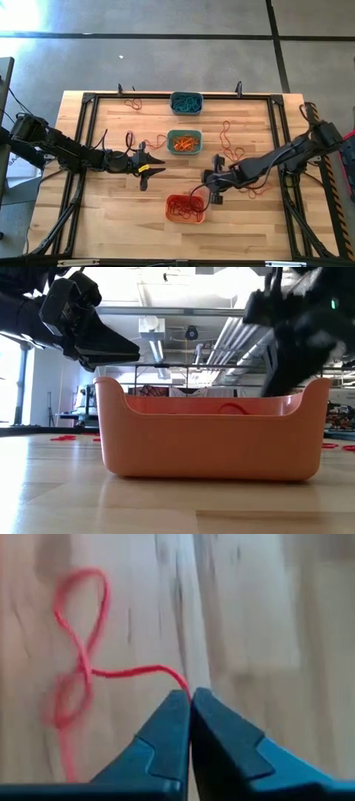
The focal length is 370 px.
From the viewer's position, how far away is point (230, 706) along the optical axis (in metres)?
0.17

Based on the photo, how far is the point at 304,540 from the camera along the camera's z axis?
183 mm

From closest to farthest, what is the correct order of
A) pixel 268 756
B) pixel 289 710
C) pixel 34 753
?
pixel 268 756
pixel 34 753
pixel 289 710

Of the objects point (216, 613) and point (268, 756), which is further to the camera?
point (216, 613)

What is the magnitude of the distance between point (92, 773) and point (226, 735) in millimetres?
92

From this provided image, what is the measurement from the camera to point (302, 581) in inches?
7.07

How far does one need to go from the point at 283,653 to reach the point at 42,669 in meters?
0.11

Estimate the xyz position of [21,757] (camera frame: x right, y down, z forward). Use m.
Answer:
(-0.063, 0.036, 0.147)

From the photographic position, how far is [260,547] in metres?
0.18

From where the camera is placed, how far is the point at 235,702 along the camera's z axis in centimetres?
16.6

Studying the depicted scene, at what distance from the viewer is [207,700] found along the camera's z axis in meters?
0.10

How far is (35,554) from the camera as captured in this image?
0.16 m

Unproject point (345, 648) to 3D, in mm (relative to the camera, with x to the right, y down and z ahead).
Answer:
(79, -9, 178)

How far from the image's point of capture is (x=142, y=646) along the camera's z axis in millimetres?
162

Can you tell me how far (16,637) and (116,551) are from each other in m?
0.06

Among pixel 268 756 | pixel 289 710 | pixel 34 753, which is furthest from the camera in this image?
pixel 289 710

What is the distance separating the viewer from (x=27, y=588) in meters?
0.16

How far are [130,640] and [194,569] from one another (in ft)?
0.15

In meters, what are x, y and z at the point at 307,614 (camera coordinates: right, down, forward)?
(0.062, -0.025, 0.178)

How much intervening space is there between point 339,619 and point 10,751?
15.9 cm

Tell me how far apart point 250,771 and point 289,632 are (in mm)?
123

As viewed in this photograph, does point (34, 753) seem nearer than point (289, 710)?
Yes
